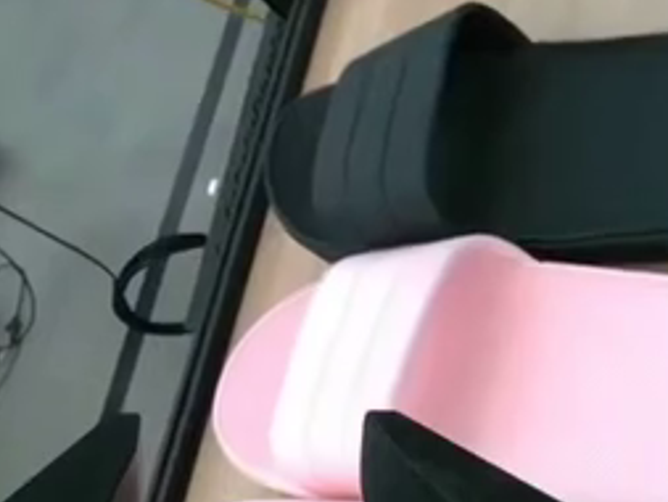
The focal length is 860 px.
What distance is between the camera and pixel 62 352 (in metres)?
2.194

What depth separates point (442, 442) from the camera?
0.097m

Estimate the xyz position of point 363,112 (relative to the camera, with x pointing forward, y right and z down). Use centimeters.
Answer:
(35.6, 1.0, -5.5)

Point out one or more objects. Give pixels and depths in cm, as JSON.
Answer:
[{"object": "black slide", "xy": [608, 125], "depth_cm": 32.7}, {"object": "pink slides", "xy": [582, 402], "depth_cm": 28.1}]

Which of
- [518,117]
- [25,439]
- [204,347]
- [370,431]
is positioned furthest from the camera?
[25,439]

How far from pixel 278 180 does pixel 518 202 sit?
126 millimetres

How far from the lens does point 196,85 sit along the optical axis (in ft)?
7.590

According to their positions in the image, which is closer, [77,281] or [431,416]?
[431,416]

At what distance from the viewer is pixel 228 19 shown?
235.7cm

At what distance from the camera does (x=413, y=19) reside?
47.1cm

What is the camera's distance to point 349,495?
29.3 centimetres

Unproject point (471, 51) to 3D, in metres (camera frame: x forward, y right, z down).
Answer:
(0.354, 0.051, -0.077)

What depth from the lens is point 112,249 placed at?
2245 mm

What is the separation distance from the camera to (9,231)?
8.487 feet

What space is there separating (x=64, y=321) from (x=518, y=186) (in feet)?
6.812

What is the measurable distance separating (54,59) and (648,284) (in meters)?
2.868

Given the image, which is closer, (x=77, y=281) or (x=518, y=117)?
(x=518, y=117)

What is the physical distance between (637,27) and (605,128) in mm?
72
